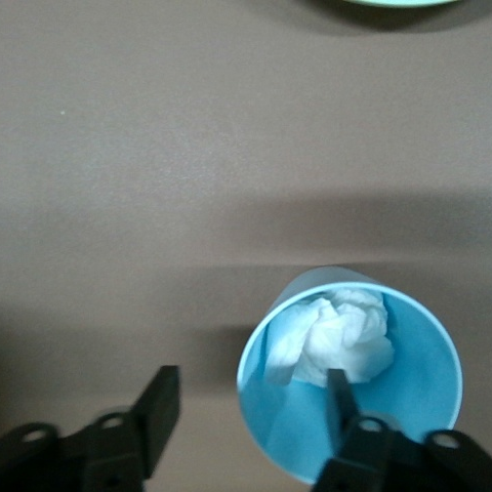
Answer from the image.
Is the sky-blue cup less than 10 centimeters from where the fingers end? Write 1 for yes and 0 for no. 1
